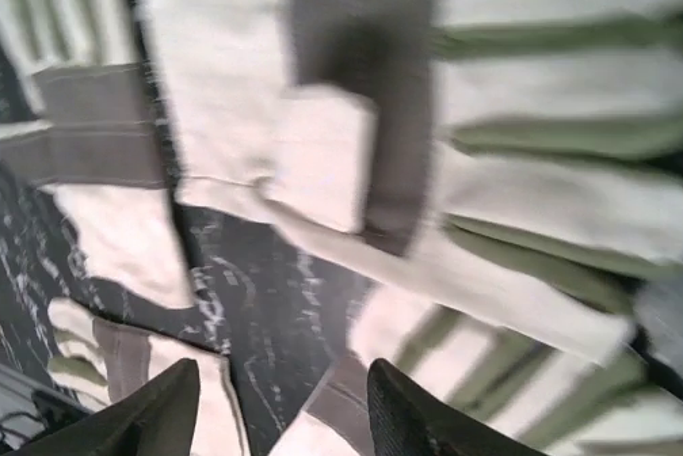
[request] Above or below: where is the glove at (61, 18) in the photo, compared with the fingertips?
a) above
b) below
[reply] a
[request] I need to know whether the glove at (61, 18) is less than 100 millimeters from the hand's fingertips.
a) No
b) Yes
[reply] a
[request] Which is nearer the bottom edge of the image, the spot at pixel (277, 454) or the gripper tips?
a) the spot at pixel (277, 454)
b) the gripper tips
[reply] a
